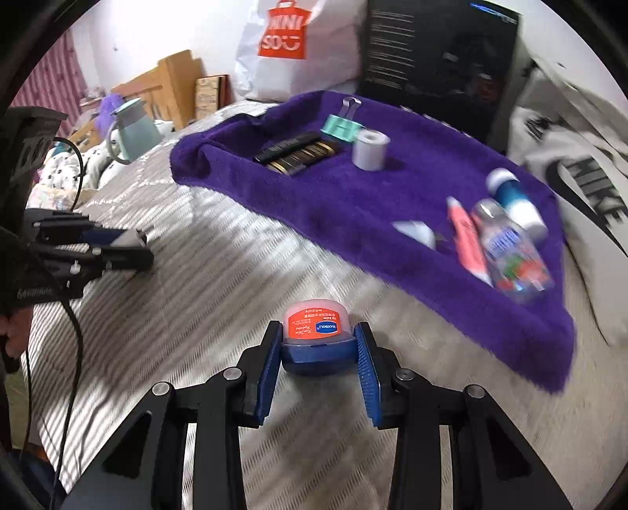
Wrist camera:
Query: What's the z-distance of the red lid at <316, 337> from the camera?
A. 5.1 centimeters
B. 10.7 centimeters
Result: B.
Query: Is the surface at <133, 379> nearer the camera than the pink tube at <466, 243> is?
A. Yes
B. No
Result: A.
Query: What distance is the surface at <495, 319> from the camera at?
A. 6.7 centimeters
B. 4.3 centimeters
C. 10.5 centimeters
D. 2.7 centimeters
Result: C.
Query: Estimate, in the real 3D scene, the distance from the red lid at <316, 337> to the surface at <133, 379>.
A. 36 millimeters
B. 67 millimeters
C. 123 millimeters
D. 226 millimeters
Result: C.
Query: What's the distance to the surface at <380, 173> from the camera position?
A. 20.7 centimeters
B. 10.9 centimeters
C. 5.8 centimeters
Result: A.
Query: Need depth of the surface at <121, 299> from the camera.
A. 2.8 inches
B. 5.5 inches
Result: B.
